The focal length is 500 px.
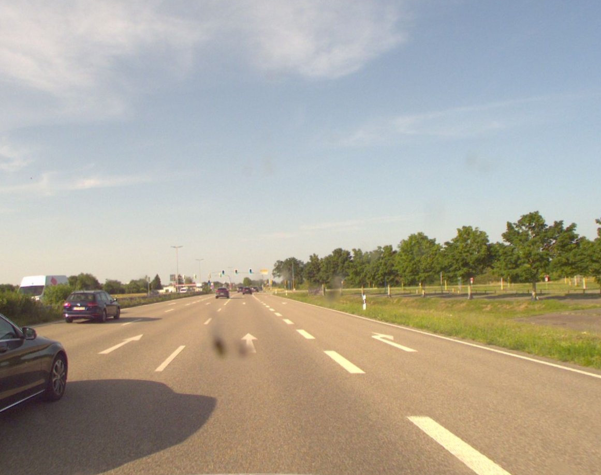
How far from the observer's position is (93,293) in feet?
68.3

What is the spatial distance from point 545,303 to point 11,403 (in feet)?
159

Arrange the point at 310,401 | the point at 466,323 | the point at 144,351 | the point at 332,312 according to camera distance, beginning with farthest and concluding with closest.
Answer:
the point at 332,312 → the point at 466,323 → the point at 144,351 → the point at 310,401

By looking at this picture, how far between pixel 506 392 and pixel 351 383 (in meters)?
2.10

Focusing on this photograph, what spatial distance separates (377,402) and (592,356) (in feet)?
18.6

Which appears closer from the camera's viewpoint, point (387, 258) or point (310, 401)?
point (310, 401)

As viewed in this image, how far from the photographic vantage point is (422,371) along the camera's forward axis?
29.4 feet

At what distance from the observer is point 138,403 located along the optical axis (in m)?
6.15

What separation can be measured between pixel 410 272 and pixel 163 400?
201 ft

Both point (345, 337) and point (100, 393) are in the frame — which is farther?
point (345, 337)

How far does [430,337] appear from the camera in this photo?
14.8 metres

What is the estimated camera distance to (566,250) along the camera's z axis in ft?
157

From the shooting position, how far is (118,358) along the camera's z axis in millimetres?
10210

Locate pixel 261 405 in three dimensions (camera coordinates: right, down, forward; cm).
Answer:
(-53, 211, 620)

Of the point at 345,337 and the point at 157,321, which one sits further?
the point at 157,321

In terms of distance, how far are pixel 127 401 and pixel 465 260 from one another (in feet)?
173

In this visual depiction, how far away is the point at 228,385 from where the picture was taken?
7.45 metres

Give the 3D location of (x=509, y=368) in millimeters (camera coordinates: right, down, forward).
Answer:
(3648, 2348, 9455)

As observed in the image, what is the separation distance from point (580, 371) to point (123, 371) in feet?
26.0

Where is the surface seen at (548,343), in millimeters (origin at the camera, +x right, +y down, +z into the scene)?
(5400, 2382, 11928)

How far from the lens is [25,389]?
209 inches

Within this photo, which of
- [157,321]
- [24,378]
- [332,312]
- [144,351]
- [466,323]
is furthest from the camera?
[332,312]

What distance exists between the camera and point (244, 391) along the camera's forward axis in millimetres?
6963
